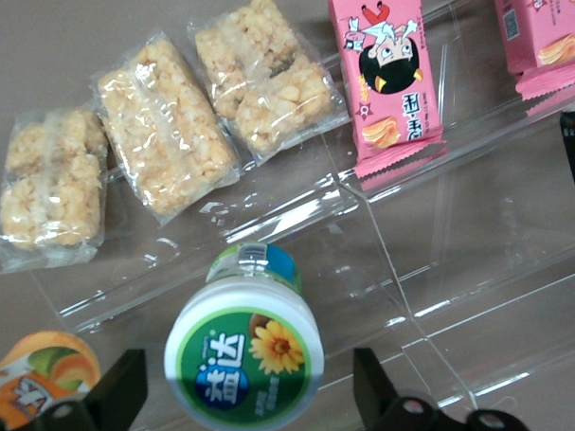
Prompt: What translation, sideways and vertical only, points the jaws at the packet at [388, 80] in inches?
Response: You'd go 2.9 in right and 5.1 in up.

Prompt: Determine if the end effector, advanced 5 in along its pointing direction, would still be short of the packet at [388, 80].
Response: no

